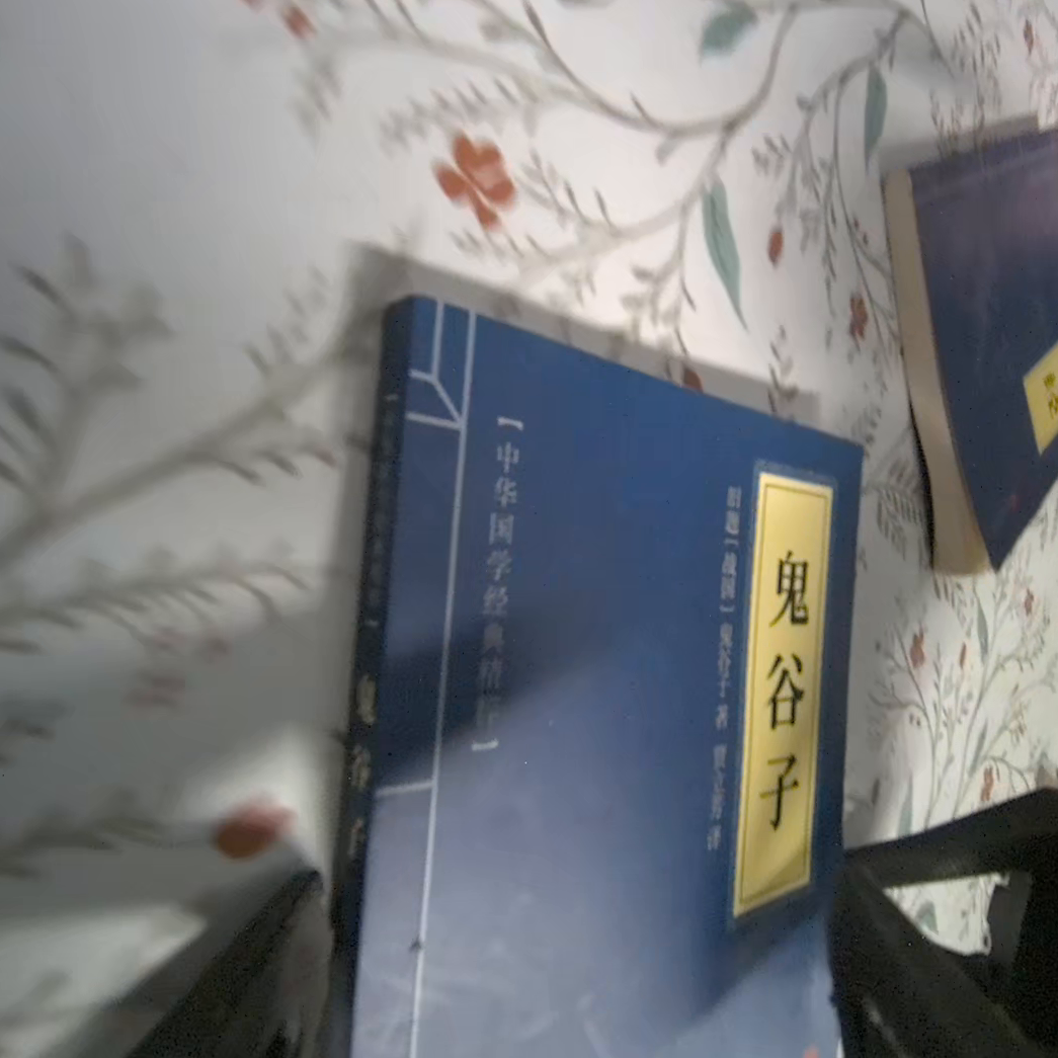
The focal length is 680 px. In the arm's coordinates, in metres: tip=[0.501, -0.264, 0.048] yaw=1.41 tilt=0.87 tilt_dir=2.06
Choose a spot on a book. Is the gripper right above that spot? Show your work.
Book: pixel (578, 646)
Spot straight below the gripper: (517, 868)
Error right in the image: about 0.011 m
Error up in the image: about 0.030 m
Image right, in the arm's axes = (cos(yaw), sin(yaw)) = (cos(1.41), sin(1.41)) = (0.160, 0.987)
Image up, in the arm's axes = (-sin(yaw), cos(yaw)) = (-0.987, 0.160)
Move = error right * image right + error up * image up = 0.011 * (0.160, 0.987) + 0.030 * (-0.987, 0.160) = (-0.028, 0.016) m
Target = tip + move = (0.501, -0.264) + (-0.028, 0.016) = (0.473, -0.248) m
Distance to move = sqrt((-0.028)^2 + 0.016^2) = 0.032 m
Lined up (within 0.02 m)? 0.032 >= 0.02, so no
